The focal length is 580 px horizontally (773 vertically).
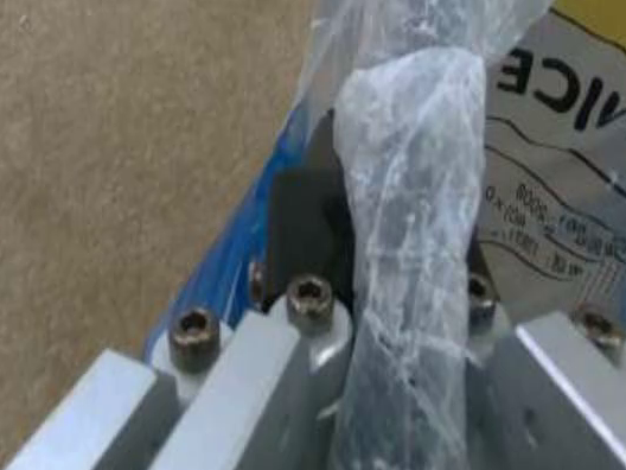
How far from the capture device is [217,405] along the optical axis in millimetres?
78

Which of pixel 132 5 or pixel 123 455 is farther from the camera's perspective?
pixel 132 5

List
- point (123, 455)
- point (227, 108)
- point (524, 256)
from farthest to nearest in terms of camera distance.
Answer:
point (227, 108)
point (524, 256)
point (123, 455)

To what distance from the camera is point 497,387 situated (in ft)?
0.308

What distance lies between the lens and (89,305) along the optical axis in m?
0.339

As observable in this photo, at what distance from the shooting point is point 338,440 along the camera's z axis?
9.6 cm

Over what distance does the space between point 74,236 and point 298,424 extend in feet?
0.960

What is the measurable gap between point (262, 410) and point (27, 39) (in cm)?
36.5

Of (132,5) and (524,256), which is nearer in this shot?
(524,256)

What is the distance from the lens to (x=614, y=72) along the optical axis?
7.15 inches

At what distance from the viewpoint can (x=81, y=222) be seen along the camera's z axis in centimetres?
34.9

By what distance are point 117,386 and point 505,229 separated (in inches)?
7.88

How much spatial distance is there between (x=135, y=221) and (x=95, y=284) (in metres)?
0.036

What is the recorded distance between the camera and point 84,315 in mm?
337

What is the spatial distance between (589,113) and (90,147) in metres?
0.287

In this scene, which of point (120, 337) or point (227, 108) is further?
point (227, 108)

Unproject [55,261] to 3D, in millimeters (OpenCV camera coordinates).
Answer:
(-152, 11, 341)

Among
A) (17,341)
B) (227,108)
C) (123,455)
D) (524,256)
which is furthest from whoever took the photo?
(227,108)

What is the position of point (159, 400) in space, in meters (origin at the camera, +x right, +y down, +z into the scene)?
(-0.022, 0.018, 0.085)

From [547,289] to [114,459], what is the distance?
224 millimetres

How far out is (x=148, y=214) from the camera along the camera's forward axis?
0.357 m

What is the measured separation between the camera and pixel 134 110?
14.64 inches

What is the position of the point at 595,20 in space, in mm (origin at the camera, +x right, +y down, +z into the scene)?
(86, -49, 172)
